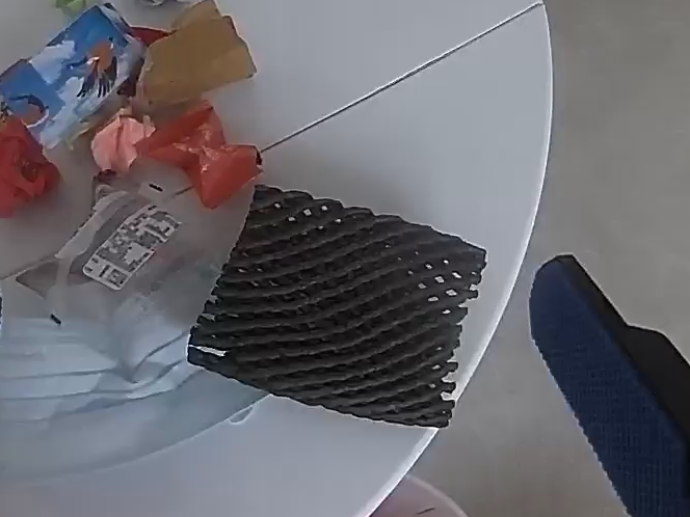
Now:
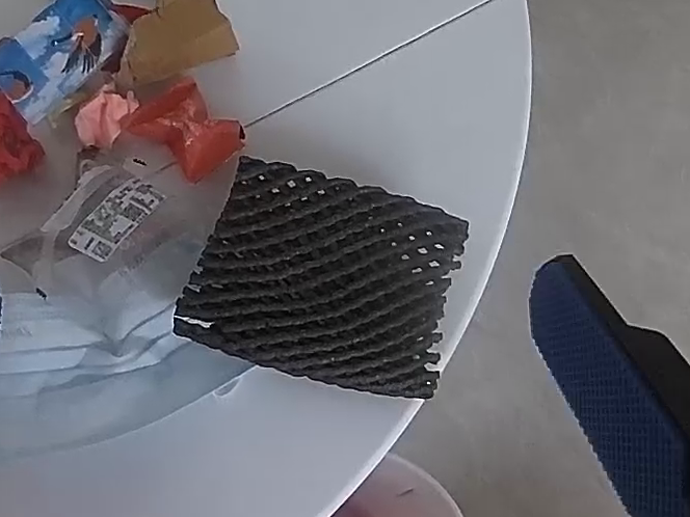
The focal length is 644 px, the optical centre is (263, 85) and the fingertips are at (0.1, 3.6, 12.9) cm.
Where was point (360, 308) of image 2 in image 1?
[376, 337]
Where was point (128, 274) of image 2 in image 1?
[143, 300]
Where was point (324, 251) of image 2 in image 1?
[340, 280]
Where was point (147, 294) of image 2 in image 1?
[161, 320]
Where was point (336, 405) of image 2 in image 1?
[350, 434]
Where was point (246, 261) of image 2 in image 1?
[262, 289]
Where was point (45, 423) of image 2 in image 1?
[57, 446]
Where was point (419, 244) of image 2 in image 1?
[436, 273]
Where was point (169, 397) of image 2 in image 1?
[183, 423]
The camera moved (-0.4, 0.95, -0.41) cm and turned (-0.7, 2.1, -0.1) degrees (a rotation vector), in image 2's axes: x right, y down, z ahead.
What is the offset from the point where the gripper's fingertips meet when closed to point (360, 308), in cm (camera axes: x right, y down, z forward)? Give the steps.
In image 1: (376, 337)
Lens distortion: too large to triangulate
Estimated depth ≈ 29.0 cm
Right of the camera ≈ 4.6 cm
Down from the camera ≈ 10.6 cm
Offset = (right, down, depth) - fingertips = (4.6, 10.6, 29.0) - (0.1, 3.6, 12.9) = (4.5, 7.0, 16.1) cm
Between the fingers? no
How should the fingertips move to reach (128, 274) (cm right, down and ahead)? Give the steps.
In image 1: (143, 300)
Lens distortion: too large to triangulate
Estimated depth ≈ 31.1 cm
Right of the camera ≈ -6.8 cm
Down from the camera ≈ 9.6 cm
Offset = (right, down, depth) - fingertips = (-6.8, 9.6, 31.1) - (0.1, 3.6, 12.9) = (-6.9, 6.0, 18.2) cm
Between the fingers? no
